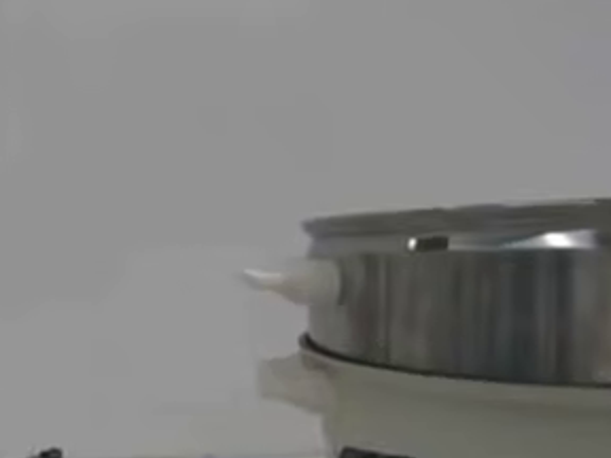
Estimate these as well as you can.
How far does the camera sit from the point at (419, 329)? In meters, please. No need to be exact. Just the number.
0.34
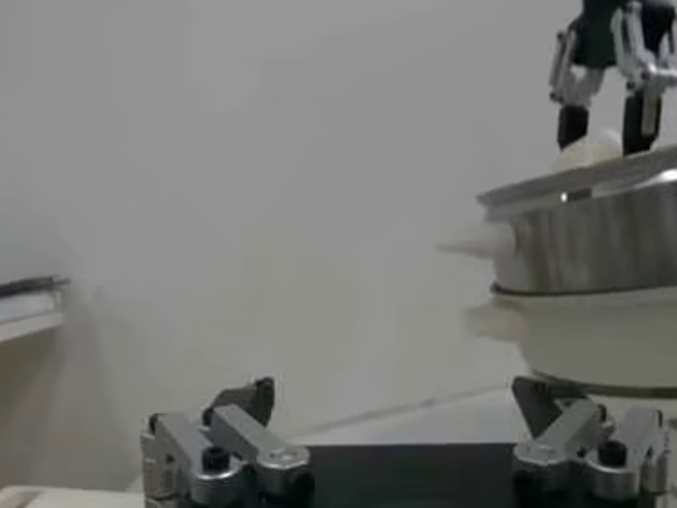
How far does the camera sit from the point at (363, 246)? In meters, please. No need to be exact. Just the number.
0.75
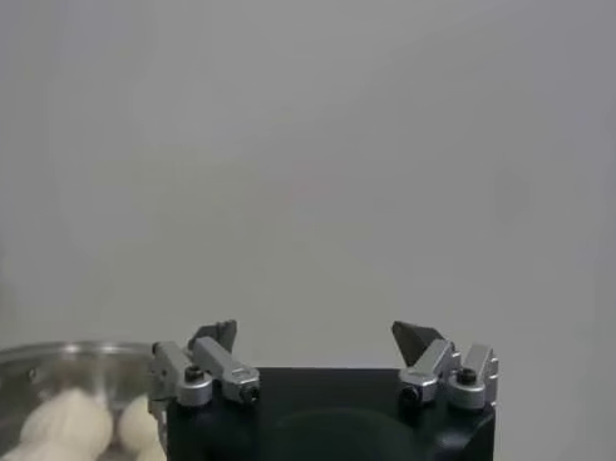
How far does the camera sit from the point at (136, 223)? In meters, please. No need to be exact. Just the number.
0.74
